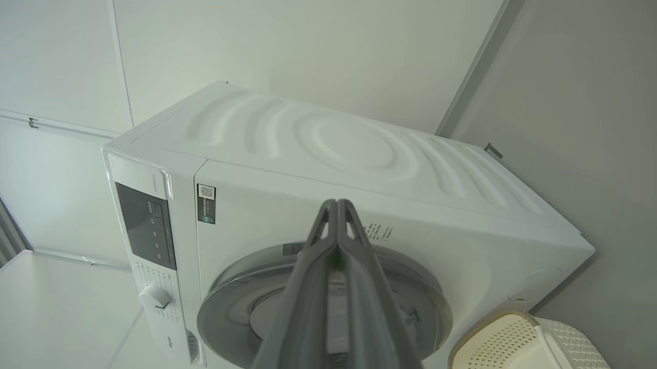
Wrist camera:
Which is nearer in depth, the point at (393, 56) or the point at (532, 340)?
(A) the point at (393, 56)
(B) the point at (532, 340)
B

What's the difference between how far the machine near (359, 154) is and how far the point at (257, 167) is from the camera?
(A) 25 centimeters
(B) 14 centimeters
B

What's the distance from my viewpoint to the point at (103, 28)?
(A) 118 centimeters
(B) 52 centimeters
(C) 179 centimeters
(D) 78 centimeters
D

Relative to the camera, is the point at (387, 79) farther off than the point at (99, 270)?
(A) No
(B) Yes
A

